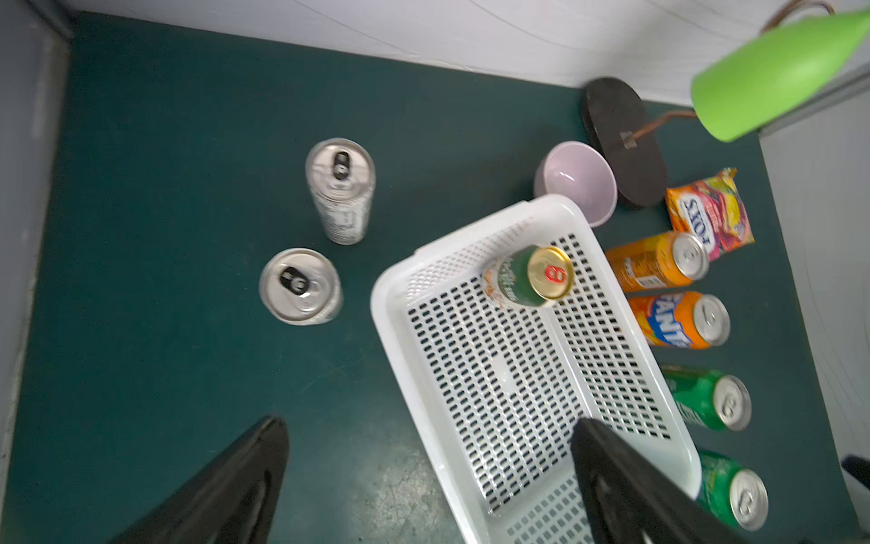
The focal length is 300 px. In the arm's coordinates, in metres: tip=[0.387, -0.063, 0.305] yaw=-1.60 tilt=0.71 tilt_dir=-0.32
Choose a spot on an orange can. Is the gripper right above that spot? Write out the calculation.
Orange can: at (663, 261)
Spot straight below the gripper: (375, 357)
Offset right in the image ~ 0.335 m
Offset up in the image ~ 0.106 m
Image right, in the arm's axes = (cos(yaw), sin(yaw)) = (cos(-1.60), sin(-1.60)) = (-0.029, -1.000)
Image up, in the arm's axes = (-sin(yaw), cos(yaw)) = (1.000, -0.029)
Move = offset right * image right + offset up * image up = 0.335 * (-0.029, -1.000) + 0.106 * (1.000, -0.029) = (0.096, -0.338) m
Goal = tip + move = (0.387, -0.063) + (0.096, -0.338) = (0.483, -0.401) m
Distance to move = sqrt(0.096**2 + (-0.338)**2) = 0.351 m
Lined up (within 0.02 m)? 0.351 >= 0.02, so no
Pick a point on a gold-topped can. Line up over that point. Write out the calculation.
Gold-topped can: at (530, 276)
Spot straight below the gripper: (375, 357)
Offset right in the image ~ 0.144 m
Offset up in the image ~ 0.079 m
Image right, in the arm's axes = (cos(yaw), sin(yaw)) = (cos(-1.60), sin(-1.60)) = (-0.029, -1.000)
Image up, in the arm's axes = (-sin(yaw), cos(yaw)) = (1.000, -0.029)
Move = offset right * image right + offset up * image up = 0.144 * (-0.029, -1.000) + 0.079 * (1.000, -0.029) = (0.075, -0.146) m
Goal = tip + move = (0.387, -0.063) + (0.075, -0.146) = (0.462, -0.209) m
Distance to move = sqrt(0.075**2 + (-0.146)**2) = 0.164 m
Lined up already (within 0.02 m)? 0.164 >= 0.02, so no
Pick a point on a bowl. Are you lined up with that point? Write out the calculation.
Bowl: at (575, 172)
Spot straight below the gripper: (375, 357)
Offset right in the image ~ 0.274 m
Offset up in the image ~ 0.238 m
Image right, in the arm's axes = (cos(yaw), sin(yaw)) = (cos(-1.60), sin(-1.60)) = (-0.029, -1.000)
Image up, in the arm's axes = (-sin(yaw), cos(yaw)) = (1.000, -0.029)
Move = offset right * image right + offset up * image up = 0.274 * (-0.029, -1.000) + 0.238 * (1.000, -0.029) = (0.230, -0.281) m
Goal = tip + move = (0.387, -0.063) + (0.230, -0.281) = (0.617, -0.344) m
Distance to move = sqrt(0.230**2 + (-0.281)**2) = 0.363 m
Lined up (within 0.02 m)? 0.363 >= 0.02, so no
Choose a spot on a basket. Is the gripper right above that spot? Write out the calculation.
Basket: at (500, 375)
Spot straight below the gripper: (375, 357)
Offset right in the image ~ 0.163 m
Offset up in the image ~ -0.023 m
Image right, in the arm's axes = (cos(yaw), sin(yaw)) = (cos(-1.60), sin(-1.60)) = (-0.029, -1.000)
Image up, in the arm's axes = (-sin(yaw), cos(yaw)) = (1.000, -0.029)
Move = offset right * image right + offset up * image up = 0.163 * (-0.029, -1.000) + (-0.023) * (1.000, -0.029) = (-0.028, -0.162) m
Goal = tip + move = (0.387, -0.063) + (-0.028, -0.162) = (0.359, -0.225) m
Distance to move = sqrt((-0.028)**2 + (-0.162)**2) = 0.164 m
Lined up (within 0.02 m)? 0.164 >= 0.02, so no
